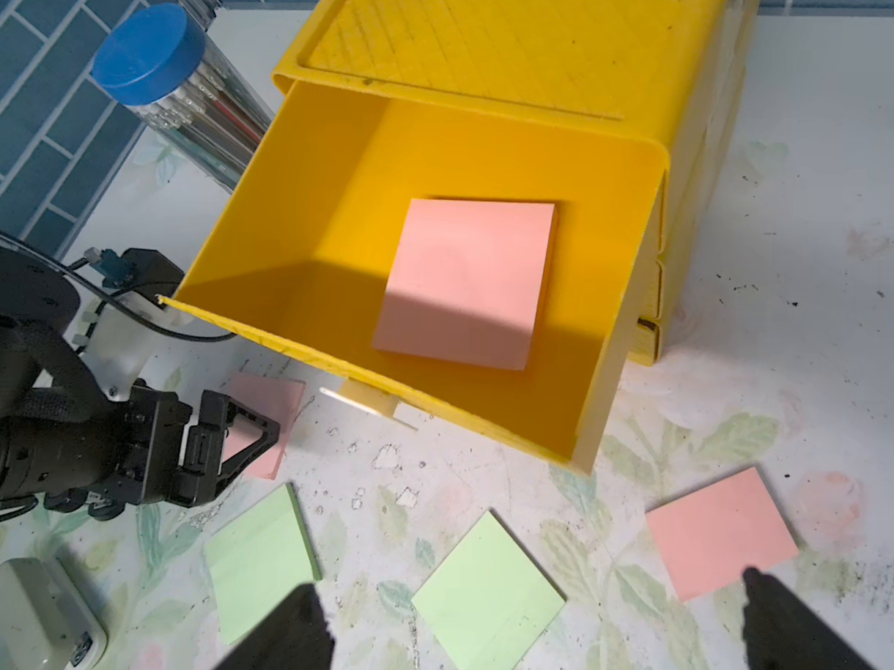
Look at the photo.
If the gripper shifted slightly left, as seen from its camera, would its distance to the blue lid become smaller or larger?
a. larger b. smaller
-> b
Counting sideways only, which of the light green sticky note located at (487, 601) or the blue lid sits farther from the left side of the frame?
a. the blue lid b. the light green sticky note
-> b
